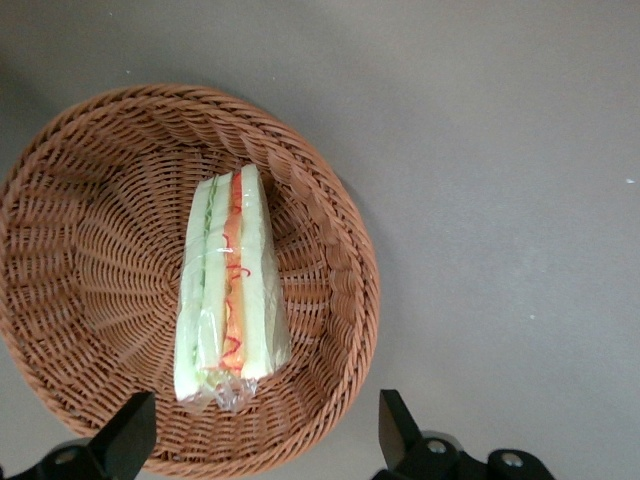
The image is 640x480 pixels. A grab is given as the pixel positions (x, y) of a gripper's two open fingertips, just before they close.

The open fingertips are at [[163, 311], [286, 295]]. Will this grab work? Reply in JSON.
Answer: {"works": true}

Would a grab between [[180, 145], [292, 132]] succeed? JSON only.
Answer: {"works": false, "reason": "misses"}

